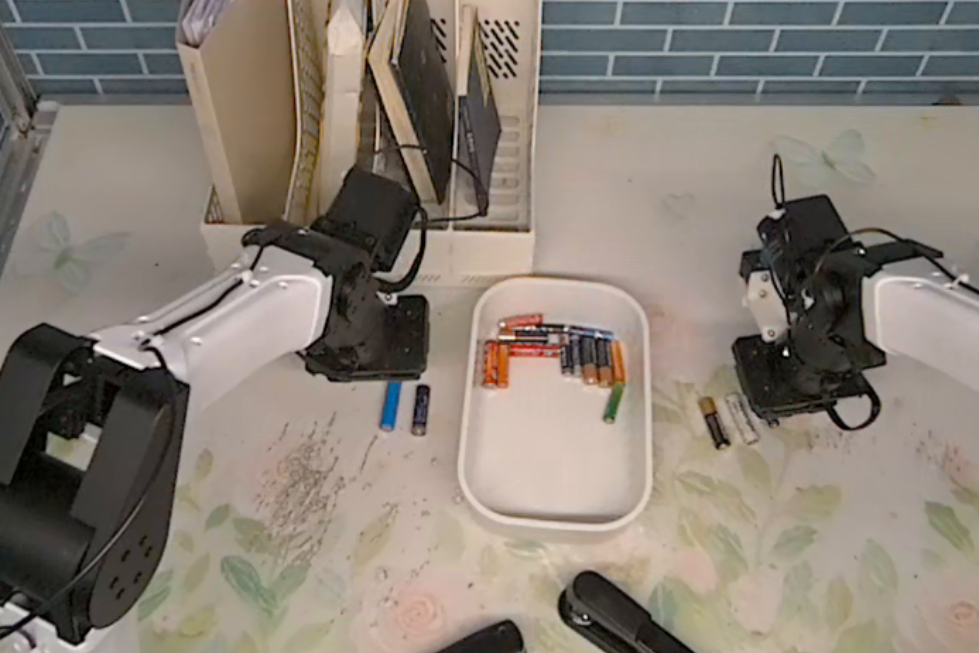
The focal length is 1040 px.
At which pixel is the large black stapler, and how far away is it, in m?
(653, 650), 0.808 m
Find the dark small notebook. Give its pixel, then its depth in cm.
(482, 119), 116.9 cm
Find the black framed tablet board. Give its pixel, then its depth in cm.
(408, 31), 99.5 cm
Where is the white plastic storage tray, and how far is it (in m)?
(562, 465), 0.946 m
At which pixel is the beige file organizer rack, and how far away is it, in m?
(401, 50), 0.974 m
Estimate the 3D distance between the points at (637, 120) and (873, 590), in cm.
56.1
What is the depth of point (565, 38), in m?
1.192
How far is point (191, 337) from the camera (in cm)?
56.5
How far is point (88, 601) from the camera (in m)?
0.487
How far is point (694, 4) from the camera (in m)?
1.165
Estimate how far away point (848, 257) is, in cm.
72.9
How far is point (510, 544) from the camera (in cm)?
89.3
